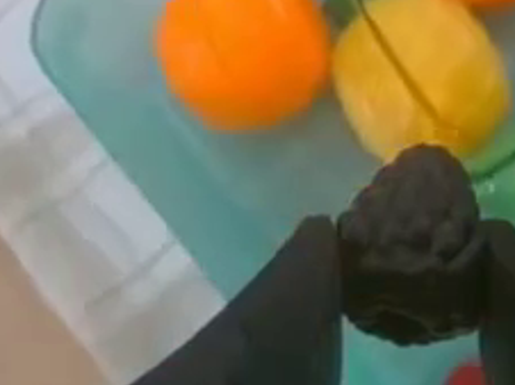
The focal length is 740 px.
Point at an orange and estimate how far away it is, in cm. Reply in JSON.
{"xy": [240, 26], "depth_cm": 21.2}
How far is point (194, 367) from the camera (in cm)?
6.2
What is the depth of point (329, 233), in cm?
9.7
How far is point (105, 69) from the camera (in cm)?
27.2
